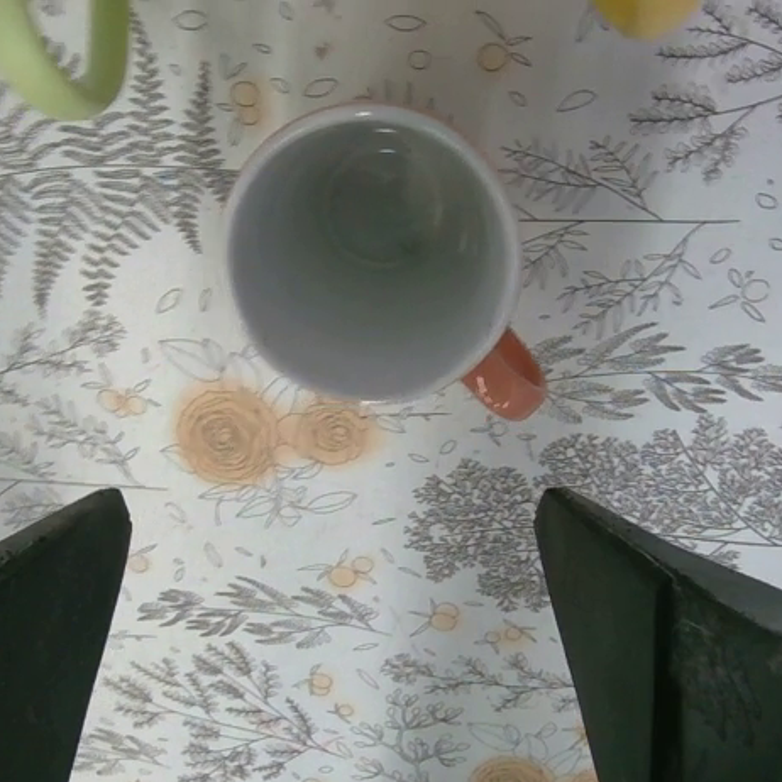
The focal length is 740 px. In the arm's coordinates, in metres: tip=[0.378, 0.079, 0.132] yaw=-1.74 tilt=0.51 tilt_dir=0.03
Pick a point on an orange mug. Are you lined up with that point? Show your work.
Orange mug: at (351, 302)
Spot straight below the gripper: (373, 336)
Gap right in the picture ~ -0.002 m
Gap up in the picture ~ 0.026 m
Picture right, in the arm's axes = (cos(yaw), sin(yaw)) = (cos(-1.74), sin(-1.74)) = (-0.168, -0.986)
Picture up, in the arm's axes = (-sin(yaw), cos(yaw)) = (0.986, -0.168)
Move = gap right * picture right + gap up * picture up = -0.002 * (-0.168, -0.986) + 0.026 * (0.986, -0.168) = (0.026, -0.002) m
Goal = tip + move = (0.378, 0.079) + (0.026, -0.002) = (0.404, 0.077) m
Length of the move = sqrt(0.026**2 + (-0.002)**2) = 0.026 m
Lined up (within 0.02 m)? 0.026 >= 0.02, so no
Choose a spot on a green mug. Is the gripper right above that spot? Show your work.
Green mug: at (66, 99)
Spot straight below the gripper: (373, 336)
Gap right in the picture ~ -0.064 m
Gap up in the picture ~ 0.078 m
Picture right, in the arm's axes = (cos(yaw), sin(yaw)) = (cos(-1.74), sin(-1.74)) = (-0.168, -0.986)
Picture up, in the arm's axes = (-sin(yaw), cos(yaw)) = (0.986, -0.168)
Move = gap right * picture right + gap up * picture up = -0.064 * (-0.168, -0.986) + 0.078 * (0.986, -0.168) = (0.088, 0.050) m
Goal = tip + move = (0.378, 0.079) + (0.088, 0.050) = (0.466, 0.129) m
Length of the move = sqrt(0.088**2 + 0.050**2) = 0.101 m
Lined up (within 0.02 m)? 0.101 >= 0.02, so no
